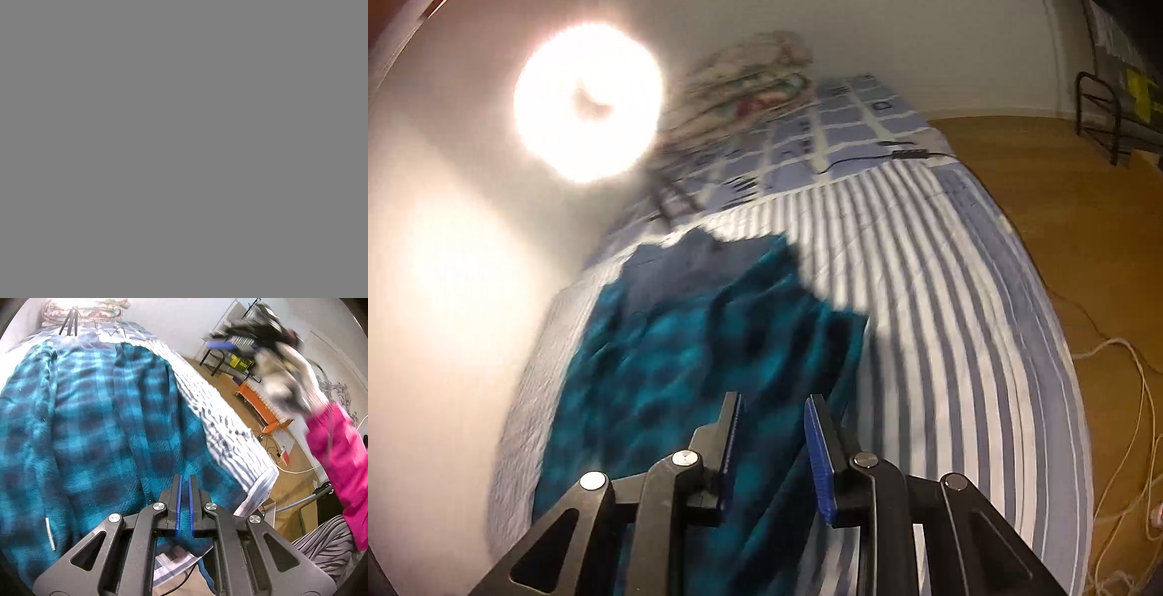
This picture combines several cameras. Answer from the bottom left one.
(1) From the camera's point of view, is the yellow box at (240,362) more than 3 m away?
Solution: no
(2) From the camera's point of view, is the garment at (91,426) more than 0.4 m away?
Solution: no
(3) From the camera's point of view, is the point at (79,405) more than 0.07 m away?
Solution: yes
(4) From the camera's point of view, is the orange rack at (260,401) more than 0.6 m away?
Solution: yes
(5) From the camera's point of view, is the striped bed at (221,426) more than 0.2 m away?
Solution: yes
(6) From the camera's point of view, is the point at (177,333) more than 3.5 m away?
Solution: no
